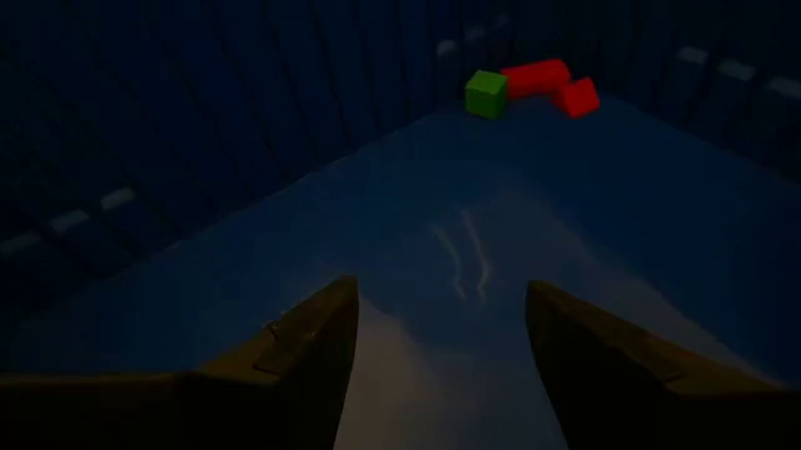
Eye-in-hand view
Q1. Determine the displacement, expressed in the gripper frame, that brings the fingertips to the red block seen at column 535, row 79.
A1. right 4.5 inches, up 2.1 inches and forward 12.3 inches

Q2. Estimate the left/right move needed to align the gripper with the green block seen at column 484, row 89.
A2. right 2.5 inches

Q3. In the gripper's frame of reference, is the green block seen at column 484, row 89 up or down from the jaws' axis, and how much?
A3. up 1.7 inches

